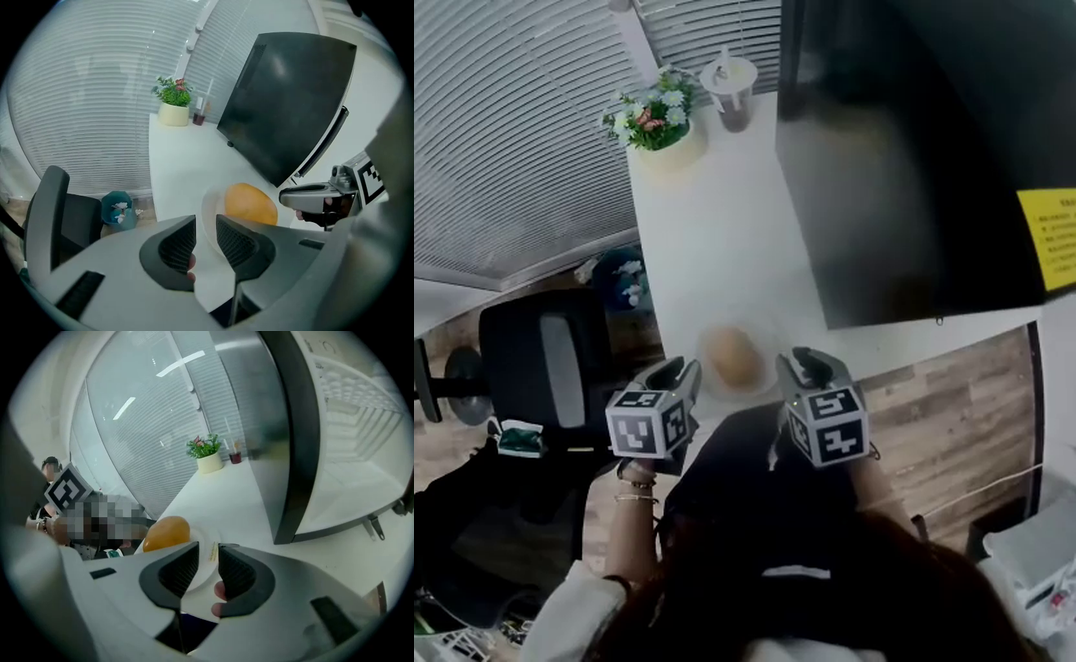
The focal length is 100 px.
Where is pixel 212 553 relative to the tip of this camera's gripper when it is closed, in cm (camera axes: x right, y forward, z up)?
(1.5, 3.1, -3.9)

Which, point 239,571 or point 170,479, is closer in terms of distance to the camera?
point 239,571

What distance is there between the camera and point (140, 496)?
1.009 meters

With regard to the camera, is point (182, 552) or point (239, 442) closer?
point (182, 552)

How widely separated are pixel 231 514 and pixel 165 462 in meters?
0.654

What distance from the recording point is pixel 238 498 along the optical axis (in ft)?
0.768

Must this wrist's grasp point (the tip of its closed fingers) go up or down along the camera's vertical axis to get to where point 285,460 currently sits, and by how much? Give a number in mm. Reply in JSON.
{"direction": "up", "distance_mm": 77}

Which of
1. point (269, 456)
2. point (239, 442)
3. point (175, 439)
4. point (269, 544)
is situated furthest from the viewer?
point (175, 439)

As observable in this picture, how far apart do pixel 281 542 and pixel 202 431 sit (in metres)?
0.580

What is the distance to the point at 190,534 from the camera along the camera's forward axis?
0.184m

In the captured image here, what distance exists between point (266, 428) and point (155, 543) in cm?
18.1

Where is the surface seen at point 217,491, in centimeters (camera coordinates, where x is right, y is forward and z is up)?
(3.1, 29.3, 0.8)

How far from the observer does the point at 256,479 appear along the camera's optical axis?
222 millimetres

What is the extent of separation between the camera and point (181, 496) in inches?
13.65

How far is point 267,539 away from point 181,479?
0.695 metres

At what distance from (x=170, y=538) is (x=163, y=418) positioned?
675mm

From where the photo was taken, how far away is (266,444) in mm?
93

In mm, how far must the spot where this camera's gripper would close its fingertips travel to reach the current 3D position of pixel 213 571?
60

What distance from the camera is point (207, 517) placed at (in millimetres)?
215

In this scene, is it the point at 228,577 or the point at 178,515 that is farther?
the point at 178,515

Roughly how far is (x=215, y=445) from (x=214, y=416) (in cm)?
16.7

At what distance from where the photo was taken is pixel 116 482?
983 millimetres

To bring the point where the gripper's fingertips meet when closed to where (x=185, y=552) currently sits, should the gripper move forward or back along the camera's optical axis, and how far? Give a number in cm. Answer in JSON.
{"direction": "back", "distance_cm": 2.9}

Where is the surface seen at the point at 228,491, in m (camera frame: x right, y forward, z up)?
(0.061, 0.274, 0.008)

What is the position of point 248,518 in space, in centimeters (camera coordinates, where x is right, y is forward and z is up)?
(7.8, 17.6, -4.6)

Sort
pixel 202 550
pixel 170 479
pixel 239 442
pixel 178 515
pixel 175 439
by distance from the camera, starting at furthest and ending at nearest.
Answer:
pixel 170 479
pixel 175 439
pixel 239 442
pixel 178 515
pixel 202 550

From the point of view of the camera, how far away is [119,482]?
3.193 ft
